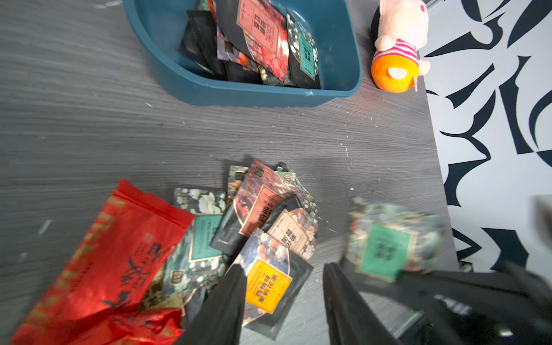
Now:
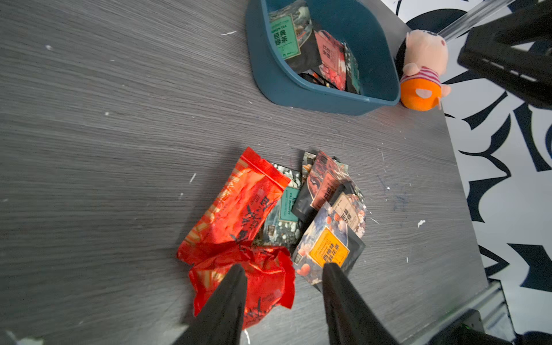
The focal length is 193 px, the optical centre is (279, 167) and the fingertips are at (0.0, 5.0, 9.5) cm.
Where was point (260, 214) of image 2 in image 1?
[148, 267]
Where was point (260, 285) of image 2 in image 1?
out of view
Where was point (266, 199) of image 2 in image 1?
[157, 246]
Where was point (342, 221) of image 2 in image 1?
[281, 247]
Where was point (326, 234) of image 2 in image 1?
[259, 266]
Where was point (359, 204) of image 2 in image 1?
[308, 219]
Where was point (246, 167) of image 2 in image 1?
[121, 207]
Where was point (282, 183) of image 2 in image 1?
[182, 221]
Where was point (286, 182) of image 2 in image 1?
[189, 218]
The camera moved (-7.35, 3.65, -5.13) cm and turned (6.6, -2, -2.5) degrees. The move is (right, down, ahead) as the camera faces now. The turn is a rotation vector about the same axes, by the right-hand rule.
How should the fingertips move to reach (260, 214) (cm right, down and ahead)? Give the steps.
Match in image 1: (148, 267)
Lens distortion: small
With the camera's turn undone = (148, 267) rotated by (-6.6, 2, 2.5) degrees = (144, 288)
Disparity in x = 144 − 260 = -116 px
Pixels from centre = 144 − 279 = -135 px
Depth = (focal length × move right − pixels from centre × move ahead) / disparity = (193 × (-7.35) − (-135) × (-5.13)) / (-116) = (-1418.55 − 692.55) / (-116) = -2111.1 / (-116) = 18.2 cm
Right of the camera ≈ -1.8 cm
Down from the camera ≈ 4.1 cm
Offset = (right, down, depth) − fingertips = (-1.8, 4.1, 18.2) − (0.0, 5.0, 9.5) = (-1.8, -0.9, 8.7) cm
If I closed now, would that point be between the fingertips? no
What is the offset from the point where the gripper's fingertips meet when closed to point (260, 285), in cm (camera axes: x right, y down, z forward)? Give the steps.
Match in image 1: out of view, so can't triangulate
Depth ≈ 15.7 cm
Right of the camera ≈ -1.5 cm
Down from the camera ≈ 9.0 cm
Offset = (right, down, depth) − fingertips = (-1.5, 9.0, 15.7) − (0.0, 5.0, 9.5) = (-1.5, 4.0, 6.2) cm
If I closed now, would that point be between the fingertips? no
